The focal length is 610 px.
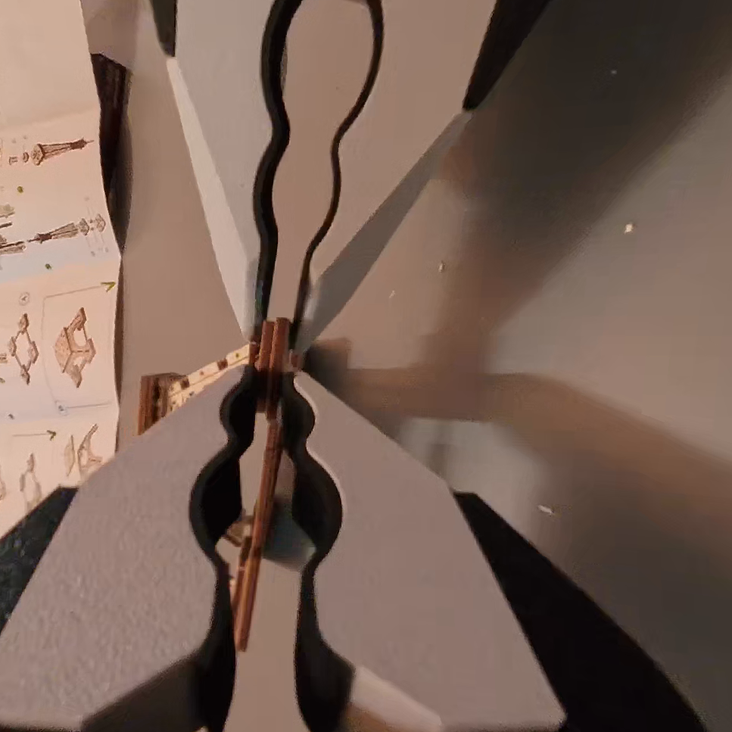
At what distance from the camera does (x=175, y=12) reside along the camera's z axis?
12.7cm

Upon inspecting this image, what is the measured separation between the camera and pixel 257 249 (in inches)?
5.52

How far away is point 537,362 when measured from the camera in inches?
6.86

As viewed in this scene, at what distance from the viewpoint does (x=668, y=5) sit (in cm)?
17.3

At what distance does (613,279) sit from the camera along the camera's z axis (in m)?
0.17

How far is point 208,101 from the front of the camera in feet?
0.43

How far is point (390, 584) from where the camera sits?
79 millimetres

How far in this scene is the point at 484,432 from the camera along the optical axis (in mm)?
180
